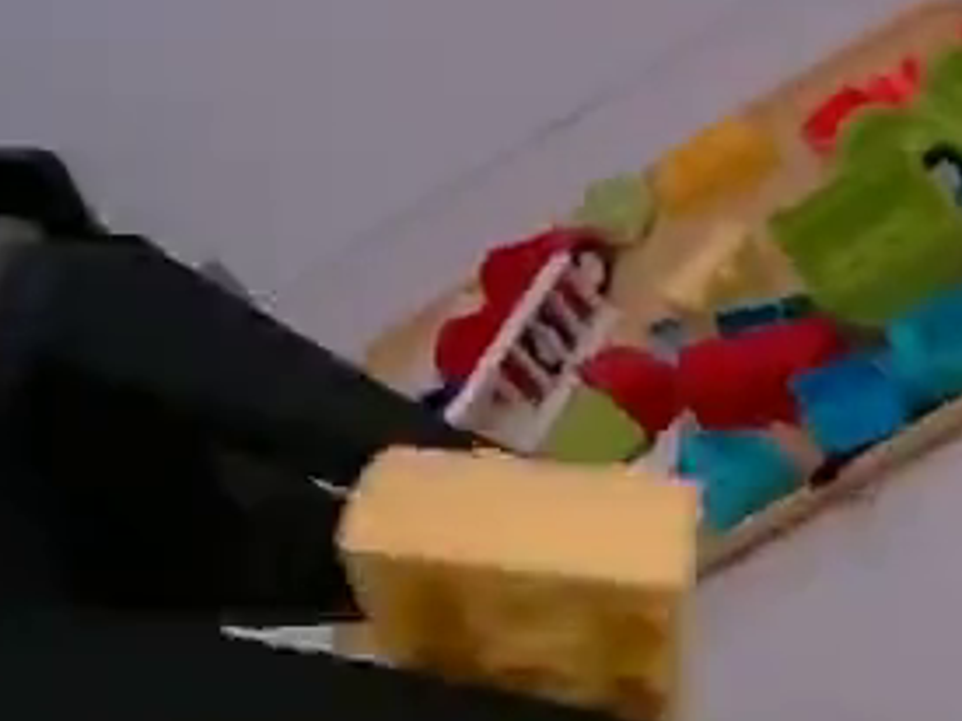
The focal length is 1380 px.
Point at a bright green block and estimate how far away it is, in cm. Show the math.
Pixel: (883, 239)
Edges: (809, 285), (946, 194)
Apparent size = sqrt((946 - 809)^2 + (285 - 194)^2) = 164 px
Physical size: about 6.2 cm
Depth = focal length * physical size / apparent size = 1380 * 6.2 / 164 = 52.2 cm
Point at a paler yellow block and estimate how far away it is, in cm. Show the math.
Pixel: (508, 572)
Edges: (343, 560), (683, 603)
Apparent size = sqrt((683 - 343)^2 + (603 - 560)^2) = 343 px
Physical size: about 3.3 cm
Depth = focal length * physical size / apparent size = 1380 * 3.3 / 343 = 13.3 cm
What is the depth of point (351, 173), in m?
0.82
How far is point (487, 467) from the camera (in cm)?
13.5
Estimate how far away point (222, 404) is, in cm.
15.7
